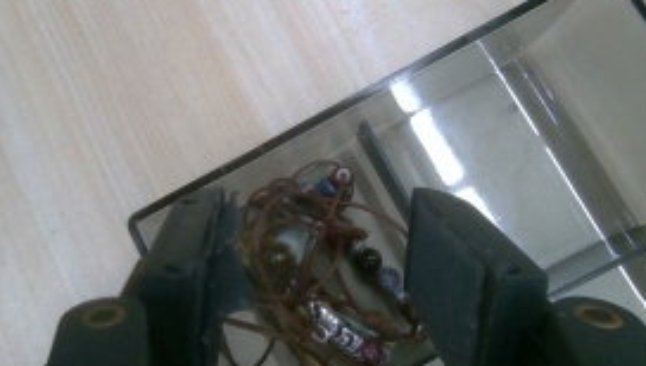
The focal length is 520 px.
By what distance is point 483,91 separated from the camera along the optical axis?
6.32 inches

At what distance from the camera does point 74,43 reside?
166mm

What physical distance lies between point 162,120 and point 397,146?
0.07 metres

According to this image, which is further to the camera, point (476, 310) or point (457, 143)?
point (457, 143)

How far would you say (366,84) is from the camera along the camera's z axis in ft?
0.53

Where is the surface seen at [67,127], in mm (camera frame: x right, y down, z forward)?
(-84, -19, 162)

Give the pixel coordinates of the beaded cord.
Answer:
(314, 284)

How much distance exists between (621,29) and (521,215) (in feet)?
0.18

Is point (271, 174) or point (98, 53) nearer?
point (271, 174)

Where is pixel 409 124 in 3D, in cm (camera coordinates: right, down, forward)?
(2.6, -1.7, 16.0)

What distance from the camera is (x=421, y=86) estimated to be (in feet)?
0.43

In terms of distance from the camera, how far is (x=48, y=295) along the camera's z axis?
0.512 feet

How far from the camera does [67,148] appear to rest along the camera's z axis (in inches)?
6.36

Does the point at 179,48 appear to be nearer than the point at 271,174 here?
No

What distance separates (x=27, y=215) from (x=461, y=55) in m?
0.14

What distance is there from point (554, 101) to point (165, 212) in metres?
0.12

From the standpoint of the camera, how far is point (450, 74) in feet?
0.45

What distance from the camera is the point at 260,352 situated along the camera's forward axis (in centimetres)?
15.2
